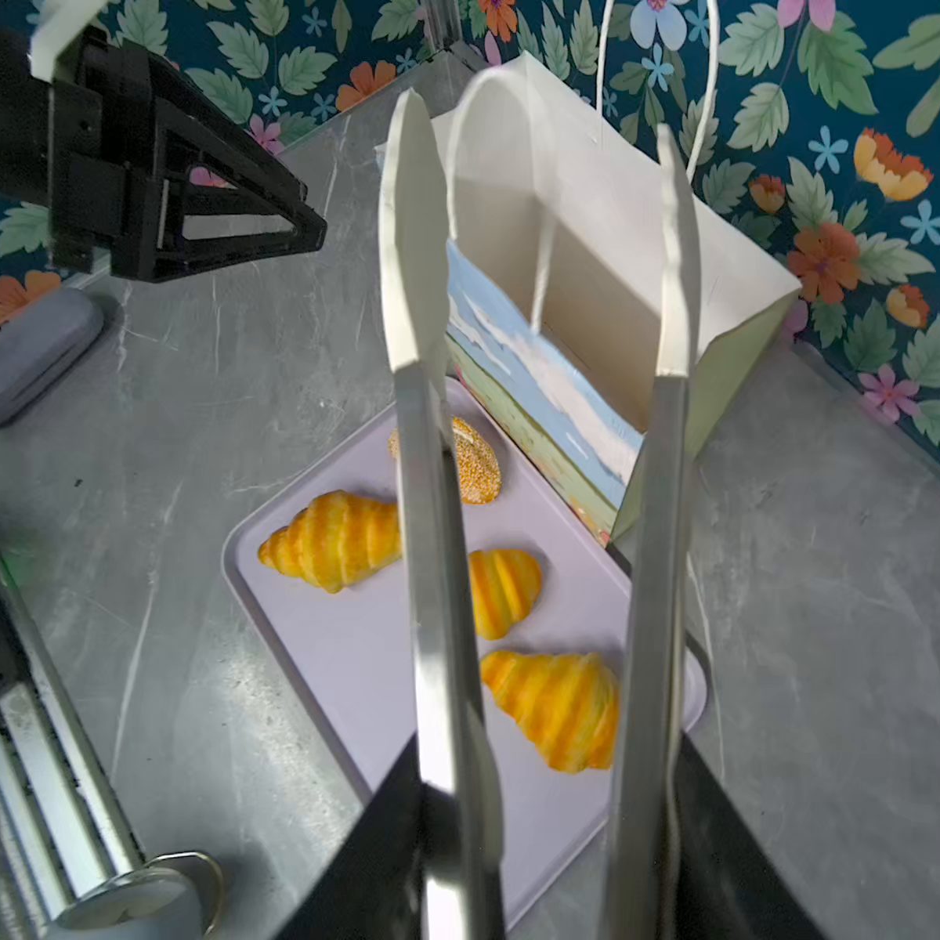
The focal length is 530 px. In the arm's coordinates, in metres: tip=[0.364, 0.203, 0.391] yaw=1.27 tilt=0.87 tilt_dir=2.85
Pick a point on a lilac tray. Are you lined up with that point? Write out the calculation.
Lilac tray: at (340, 638)
Spot straight below the gripper: (544, 708)
Gap right in the image ≈ -0.177 m
Gap up in the image ≈ 0.052 m
Image right, in the arm's axes = (cos(yaw), sin(yaw)) = (cos(1.27), sin(1.27)) = (0.296, 0.955)
Image up, in the arm's axes = (-sin(yaw), cos(yaw)) = (-0.955, 0.296)
Move = gap right × image right + gap up × image up = -0.177 × (0.296, 0.955) + 0.052 × (-0.955, 0.296) = (-0.102, -0.154) m
Target = tip + move = (0.364, 0.203) + (-0.102, -0.154) = (0.262, 0.049) m
Length of the move = √((-0.102)² + (-0.154)²) = 0.185 m
Lined up (within 0.02 m)? 0.185 ≥ 0.02, so no
